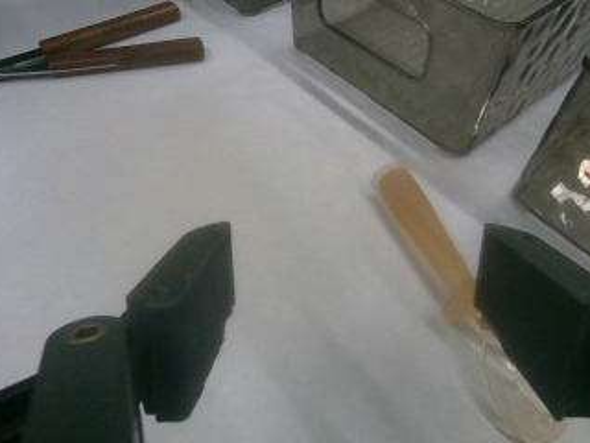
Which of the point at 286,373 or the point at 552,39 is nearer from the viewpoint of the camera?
the point at 286,373

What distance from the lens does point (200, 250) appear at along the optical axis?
83 millimetres

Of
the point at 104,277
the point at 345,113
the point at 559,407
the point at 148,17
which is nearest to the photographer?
the point at 559,407

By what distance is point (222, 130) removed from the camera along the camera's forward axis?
23.6 centimetres

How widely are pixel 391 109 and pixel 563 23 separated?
3.61 inches

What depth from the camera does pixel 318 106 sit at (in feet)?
0.806

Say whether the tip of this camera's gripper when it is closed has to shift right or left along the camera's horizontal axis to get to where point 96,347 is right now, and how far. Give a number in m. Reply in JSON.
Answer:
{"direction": "left", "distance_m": 0.045}

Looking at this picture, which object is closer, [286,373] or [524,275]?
[524,275]

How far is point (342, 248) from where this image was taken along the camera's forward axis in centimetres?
18.7

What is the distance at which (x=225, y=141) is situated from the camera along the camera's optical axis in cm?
23.1

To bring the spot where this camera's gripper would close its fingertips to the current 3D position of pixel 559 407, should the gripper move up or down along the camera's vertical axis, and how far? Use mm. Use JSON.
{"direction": "down", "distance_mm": 26}

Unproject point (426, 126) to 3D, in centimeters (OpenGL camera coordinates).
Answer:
(7.3, 5.3, -21.8)

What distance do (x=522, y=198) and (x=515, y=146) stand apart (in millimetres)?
43

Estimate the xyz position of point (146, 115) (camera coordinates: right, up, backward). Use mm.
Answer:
(-89, 64, -246)

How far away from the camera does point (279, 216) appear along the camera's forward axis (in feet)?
0.651

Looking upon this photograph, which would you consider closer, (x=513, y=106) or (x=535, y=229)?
(x=535, y=229)

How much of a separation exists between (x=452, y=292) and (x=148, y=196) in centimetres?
15.3

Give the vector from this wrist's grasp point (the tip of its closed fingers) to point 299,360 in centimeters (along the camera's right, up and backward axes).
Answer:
(-1.3, -4.6, -4.6)

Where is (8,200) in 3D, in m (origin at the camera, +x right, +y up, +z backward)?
(-0.145, 0.011, -0.211)

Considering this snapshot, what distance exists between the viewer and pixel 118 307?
174 mm

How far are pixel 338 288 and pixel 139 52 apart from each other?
20.9cm

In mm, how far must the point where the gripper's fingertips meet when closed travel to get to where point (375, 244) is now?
79

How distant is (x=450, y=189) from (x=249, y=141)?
11.4 cm

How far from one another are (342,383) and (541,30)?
17.4cm

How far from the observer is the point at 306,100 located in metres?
0.249

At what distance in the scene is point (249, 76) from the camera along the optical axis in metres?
0.266

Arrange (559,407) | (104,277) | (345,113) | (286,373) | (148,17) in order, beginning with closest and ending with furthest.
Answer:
(559,407)
(286,373)
(104,277)
(345,113)
(148,17)
